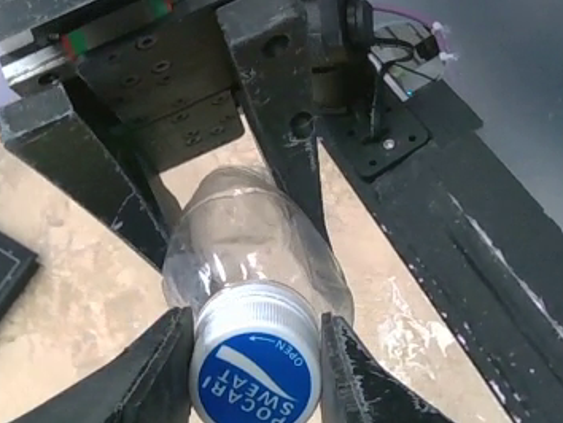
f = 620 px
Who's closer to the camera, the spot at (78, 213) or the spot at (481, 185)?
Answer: Closer: the spot at (481, 185)
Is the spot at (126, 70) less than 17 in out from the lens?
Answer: yes
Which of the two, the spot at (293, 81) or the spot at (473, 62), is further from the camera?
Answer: The spot at (473, 62).
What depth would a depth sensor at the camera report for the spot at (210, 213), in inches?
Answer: Somewhere near 7.4 in.
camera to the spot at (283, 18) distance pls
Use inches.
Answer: It's roughly 6.3 in from the lens.
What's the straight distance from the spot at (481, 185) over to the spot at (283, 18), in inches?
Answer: Best guess: 15.0 in.
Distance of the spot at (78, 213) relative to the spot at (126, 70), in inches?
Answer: Roughly 19.5 in in a straight line.
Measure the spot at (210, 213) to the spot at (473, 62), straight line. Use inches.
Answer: I'd say 17.5 in.
